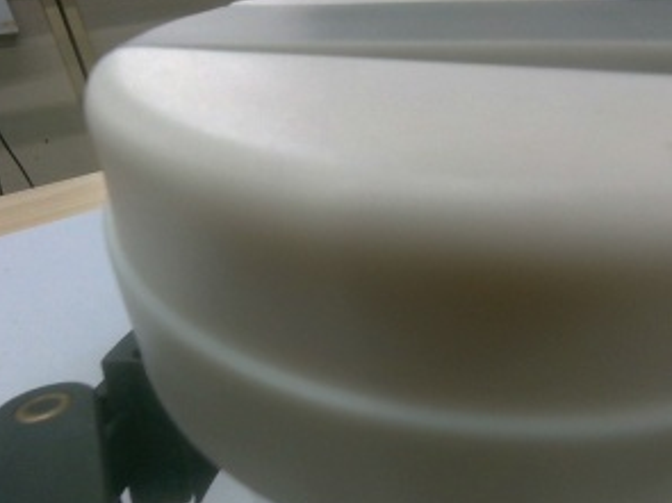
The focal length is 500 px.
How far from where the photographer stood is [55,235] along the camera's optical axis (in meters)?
0.254

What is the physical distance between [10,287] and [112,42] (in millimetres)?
1195

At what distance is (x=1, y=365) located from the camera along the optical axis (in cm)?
18.6

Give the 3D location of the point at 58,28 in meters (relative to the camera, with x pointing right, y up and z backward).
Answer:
(-0.606, 0.492, -1.161)

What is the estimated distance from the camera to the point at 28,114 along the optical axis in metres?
1.194

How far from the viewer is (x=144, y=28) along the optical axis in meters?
1.257

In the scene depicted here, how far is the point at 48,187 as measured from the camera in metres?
0.346

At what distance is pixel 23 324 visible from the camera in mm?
203

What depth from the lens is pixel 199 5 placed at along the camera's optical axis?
1.306 meters

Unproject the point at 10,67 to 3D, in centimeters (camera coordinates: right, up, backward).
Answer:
(-69.1, 39.5, -113.8)

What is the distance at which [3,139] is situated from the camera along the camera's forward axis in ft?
3.838

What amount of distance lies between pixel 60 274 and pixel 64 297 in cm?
1.8

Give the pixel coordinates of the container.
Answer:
(477, 267)
